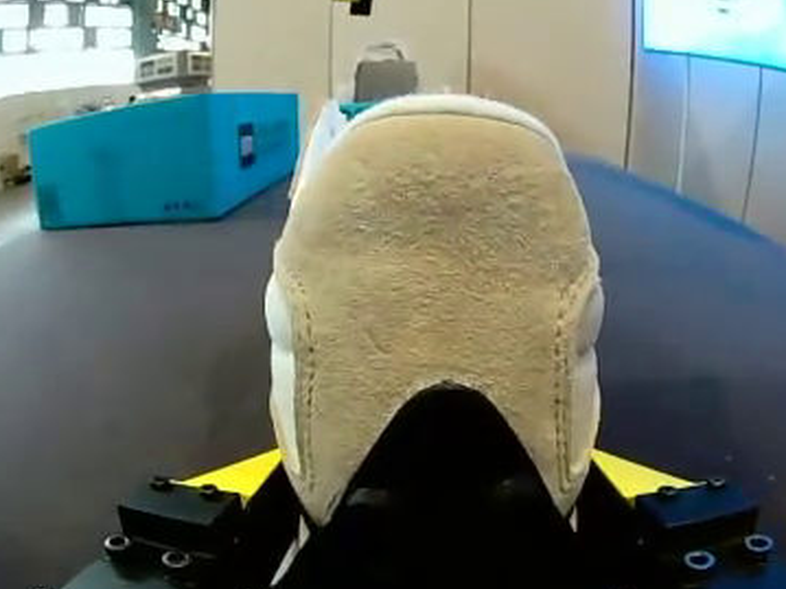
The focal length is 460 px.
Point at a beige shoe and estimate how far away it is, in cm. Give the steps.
Position in the image: (436, 263)
Edge pixels: (266, 314), (600, 299)
Apparent size = √((600 − 266)² + (314 − 299)²) = 334 px
Real size ≈ 6.7 cm
Depth = focal length × real size ÷ apparent size = 460 × 6.7 ÷ 334 = 9.2 cm
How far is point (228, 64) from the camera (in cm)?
239.3
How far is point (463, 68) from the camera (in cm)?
214.9
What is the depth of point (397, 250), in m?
0.084
